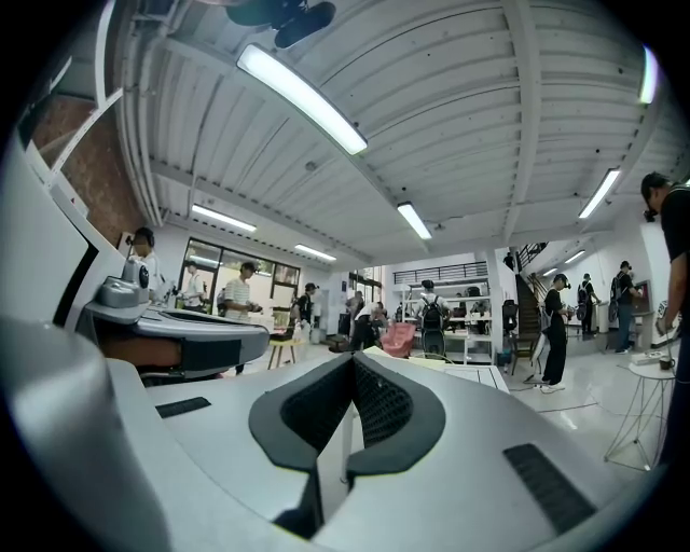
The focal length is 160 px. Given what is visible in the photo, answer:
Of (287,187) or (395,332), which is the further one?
(395,332)

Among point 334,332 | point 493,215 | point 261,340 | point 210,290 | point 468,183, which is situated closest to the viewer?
point 261,340

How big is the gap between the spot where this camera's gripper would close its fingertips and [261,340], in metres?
0.07

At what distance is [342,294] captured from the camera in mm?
6189

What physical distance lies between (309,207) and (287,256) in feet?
8.48

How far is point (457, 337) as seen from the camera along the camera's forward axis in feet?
8.03

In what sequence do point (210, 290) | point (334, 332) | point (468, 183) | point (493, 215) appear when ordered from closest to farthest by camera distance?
point (468, 183), point (493, 215), point (210, 290), point (334, 332)

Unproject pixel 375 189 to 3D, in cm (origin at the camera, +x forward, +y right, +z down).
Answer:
(183.5, 27.6, -105.9)

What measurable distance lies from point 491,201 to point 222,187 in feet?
13.95

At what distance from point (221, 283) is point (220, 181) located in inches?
108.34

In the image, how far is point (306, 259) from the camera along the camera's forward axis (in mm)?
5403

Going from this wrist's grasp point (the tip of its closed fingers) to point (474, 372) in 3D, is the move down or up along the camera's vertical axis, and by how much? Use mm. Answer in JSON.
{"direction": "down", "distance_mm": 500}

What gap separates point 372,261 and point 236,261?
3983 millimetres

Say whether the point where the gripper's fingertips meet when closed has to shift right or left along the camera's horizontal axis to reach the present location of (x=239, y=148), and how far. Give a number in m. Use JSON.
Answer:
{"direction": "left", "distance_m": 1.314}

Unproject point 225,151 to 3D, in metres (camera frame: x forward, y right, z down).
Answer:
(1.391, -1.540, -1.518)

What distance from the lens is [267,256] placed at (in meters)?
4.58

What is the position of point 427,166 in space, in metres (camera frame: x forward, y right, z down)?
(1.656, 0.898, -1.328)

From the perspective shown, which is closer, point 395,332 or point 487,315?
point 487,315

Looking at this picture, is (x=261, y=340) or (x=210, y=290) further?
(x=210, y=290)

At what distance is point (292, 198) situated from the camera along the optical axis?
2416mm

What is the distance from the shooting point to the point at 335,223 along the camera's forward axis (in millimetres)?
3178

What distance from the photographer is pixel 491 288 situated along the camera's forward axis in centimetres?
289.9

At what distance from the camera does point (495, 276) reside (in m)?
2.90

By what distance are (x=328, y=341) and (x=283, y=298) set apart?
2003mm

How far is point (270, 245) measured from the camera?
14.425ft

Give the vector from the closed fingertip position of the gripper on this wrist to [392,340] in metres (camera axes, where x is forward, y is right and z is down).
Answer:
(3.359, 0.900, 1.368)

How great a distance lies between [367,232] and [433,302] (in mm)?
2015
